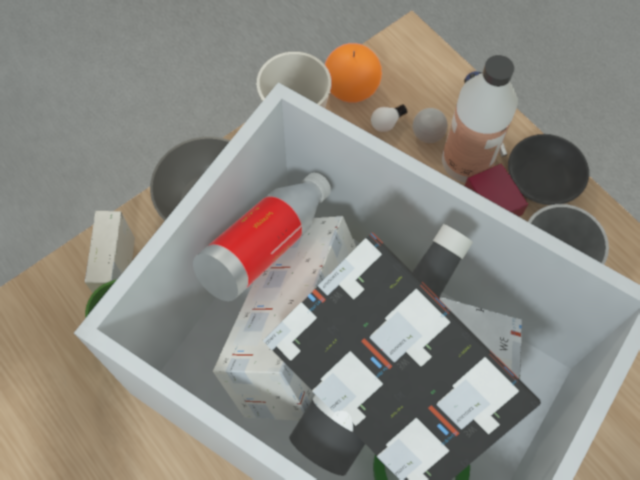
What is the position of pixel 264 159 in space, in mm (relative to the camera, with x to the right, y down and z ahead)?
(-56, -81, 812)

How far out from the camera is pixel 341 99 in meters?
0.998

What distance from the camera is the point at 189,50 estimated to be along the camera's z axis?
6.009 feet

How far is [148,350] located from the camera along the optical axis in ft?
2.659

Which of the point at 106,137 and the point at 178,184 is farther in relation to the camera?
the point at 106,137

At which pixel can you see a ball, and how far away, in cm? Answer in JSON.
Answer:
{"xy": [430, 125], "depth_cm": 96.3}

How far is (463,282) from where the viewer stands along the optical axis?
861mm

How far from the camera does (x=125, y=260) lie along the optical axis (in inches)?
35.54

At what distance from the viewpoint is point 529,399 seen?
0.644m

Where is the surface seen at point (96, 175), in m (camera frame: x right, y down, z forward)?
(-0.473, -0.137, 1.701)

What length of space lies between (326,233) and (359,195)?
61mm

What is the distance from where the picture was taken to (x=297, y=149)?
0.835 metres

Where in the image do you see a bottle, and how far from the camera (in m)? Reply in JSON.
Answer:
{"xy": [480, 120], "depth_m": 0.854}

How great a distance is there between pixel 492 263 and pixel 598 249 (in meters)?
0.139

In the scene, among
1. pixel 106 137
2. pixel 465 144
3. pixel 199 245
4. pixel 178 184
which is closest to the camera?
pixel 199 245

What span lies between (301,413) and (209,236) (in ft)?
0.641

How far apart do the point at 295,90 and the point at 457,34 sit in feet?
3.189

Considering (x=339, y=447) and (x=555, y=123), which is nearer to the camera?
(x=339, y=447)

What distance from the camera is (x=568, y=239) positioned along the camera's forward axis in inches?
35.07
